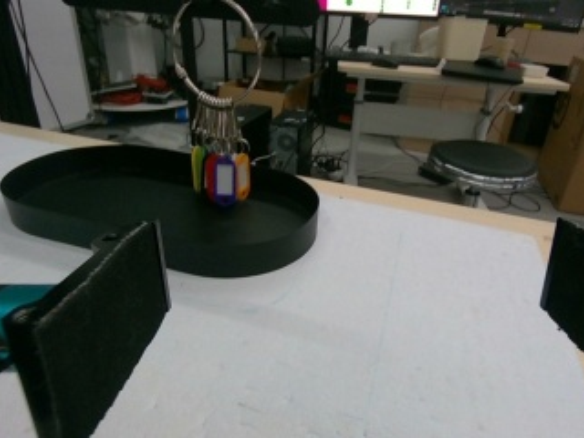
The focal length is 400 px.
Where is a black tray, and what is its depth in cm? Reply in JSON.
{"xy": [84, 190], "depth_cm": 41.2}
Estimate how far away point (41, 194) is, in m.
0.398
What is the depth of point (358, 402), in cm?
21.3
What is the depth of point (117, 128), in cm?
275.2
